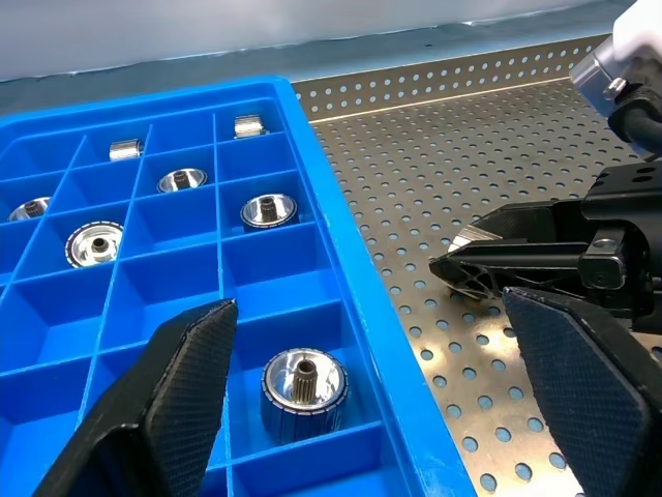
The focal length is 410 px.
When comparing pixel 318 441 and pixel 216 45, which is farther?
pixel 216 45

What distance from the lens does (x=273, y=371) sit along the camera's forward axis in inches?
6.33

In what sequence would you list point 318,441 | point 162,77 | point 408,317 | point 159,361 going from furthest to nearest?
point 162,77 → point 408,317 → point 318,441 → point 159,361

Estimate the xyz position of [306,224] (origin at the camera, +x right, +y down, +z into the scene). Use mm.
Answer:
(-15, -13, 217)

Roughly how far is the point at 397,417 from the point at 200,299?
14.0 centimetres

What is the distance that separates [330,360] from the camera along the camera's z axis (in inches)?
6.64

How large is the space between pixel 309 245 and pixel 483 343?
105 millimetres

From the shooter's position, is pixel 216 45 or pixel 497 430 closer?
pixel 497 430

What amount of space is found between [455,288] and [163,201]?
178mm

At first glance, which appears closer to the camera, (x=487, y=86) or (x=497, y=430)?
(x=497, y=430)

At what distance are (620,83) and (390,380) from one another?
0.138 meters

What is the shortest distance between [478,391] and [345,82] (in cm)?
30.9

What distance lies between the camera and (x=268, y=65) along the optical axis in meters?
0.505

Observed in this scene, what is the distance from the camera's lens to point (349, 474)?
0.497ft

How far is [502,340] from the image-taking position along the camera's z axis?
0.693 ft

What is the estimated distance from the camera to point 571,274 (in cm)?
16.3

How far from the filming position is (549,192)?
0.987 feet

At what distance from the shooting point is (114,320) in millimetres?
181

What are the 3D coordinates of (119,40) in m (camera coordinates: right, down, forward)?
(-0.275, -0.265, 0.512)

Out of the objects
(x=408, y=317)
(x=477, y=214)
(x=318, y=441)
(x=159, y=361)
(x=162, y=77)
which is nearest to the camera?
(x=159, y=361)

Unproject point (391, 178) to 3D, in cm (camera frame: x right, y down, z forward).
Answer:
(4.4, -5.5, 32.2)

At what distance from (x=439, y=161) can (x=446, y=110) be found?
0.317 ft

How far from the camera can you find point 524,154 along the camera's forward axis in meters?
0.340
